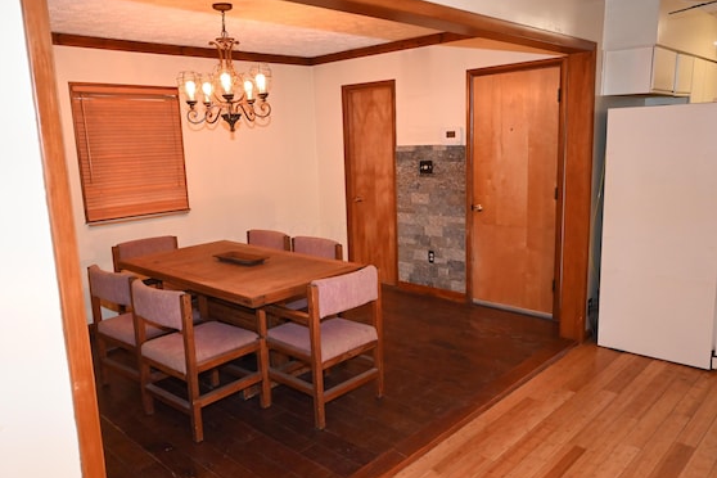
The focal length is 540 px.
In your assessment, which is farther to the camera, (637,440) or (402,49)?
(402,49)

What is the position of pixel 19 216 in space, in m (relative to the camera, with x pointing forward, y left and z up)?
(1.27, 0.81, 0.05)

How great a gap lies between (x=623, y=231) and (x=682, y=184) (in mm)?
475

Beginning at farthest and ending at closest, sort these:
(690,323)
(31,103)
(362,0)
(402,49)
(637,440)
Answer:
1. (402,49)
2. (690,323)
3. (637,440)
4. (362,0)
5. (31,103)

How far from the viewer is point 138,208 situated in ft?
15.2

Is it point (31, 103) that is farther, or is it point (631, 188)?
point (631, 188)

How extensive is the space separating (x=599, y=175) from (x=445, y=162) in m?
1.40

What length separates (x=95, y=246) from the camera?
4435 mm

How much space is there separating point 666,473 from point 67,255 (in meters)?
2.67

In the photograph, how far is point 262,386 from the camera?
3.18 meters

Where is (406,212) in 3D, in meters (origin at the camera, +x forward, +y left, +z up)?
(5.38, -0.48, 0.26)

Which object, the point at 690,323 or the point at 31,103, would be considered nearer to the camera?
the point at 31,103

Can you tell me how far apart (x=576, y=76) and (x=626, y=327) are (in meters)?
1.81

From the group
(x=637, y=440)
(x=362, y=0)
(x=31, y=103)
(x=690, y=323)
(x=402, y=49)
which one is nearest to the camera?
(x=31, y=103)

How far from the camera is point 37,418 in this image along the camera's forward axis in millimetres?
1349

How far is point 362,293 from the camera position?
9.95 ft

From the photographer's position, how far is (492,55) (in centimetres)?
454

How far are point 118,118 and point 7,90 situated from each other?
3486 millimetres

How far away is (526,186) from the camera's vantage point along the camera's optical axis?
455cm

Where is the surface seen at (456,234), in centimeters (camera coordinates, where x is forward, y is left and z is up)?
(505, -92, 4)

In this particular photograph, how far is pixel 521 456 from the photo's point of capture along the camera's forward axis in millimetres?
2670

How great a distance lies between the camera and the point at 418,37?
4.90 meters

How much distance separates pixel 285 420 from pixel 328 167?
3506 mm
